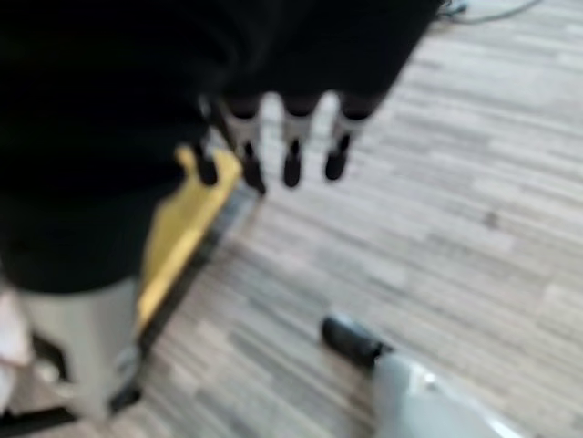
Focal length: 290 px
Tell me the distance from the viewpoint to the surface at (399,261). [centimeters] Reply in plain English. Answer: Seen from the camera, the surface at (399,261) lies at a depth of 51.6 cm.
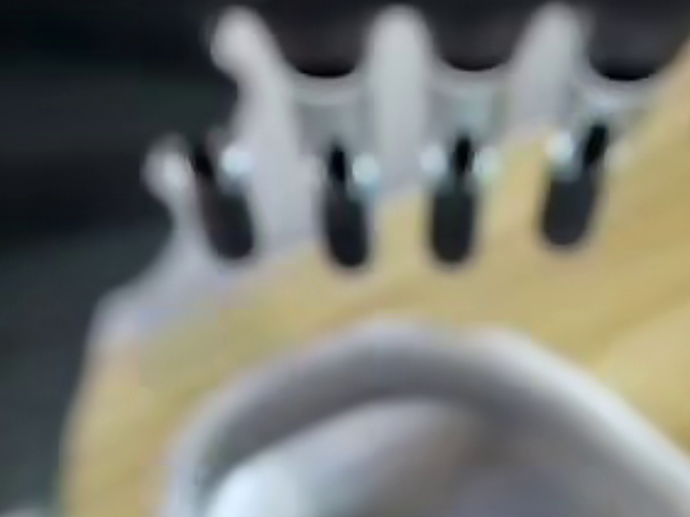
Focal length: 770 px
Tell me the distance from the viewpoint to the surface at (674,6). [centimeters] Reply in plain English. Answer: Seen from the camera, the surface at (674,6) lies at a depth of 6.8 cm.
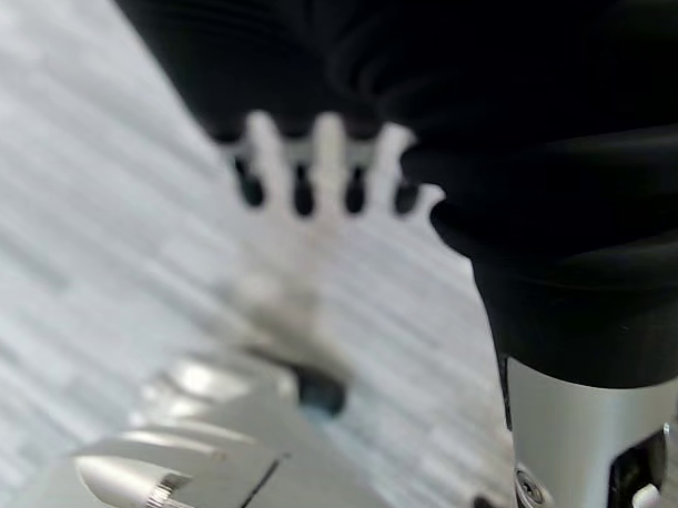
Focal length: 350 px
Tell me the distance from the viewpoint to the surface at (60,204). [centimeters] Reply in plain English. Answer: Seen from the camera, the surface at (60,204) lies at a depth of 61.6 cm.
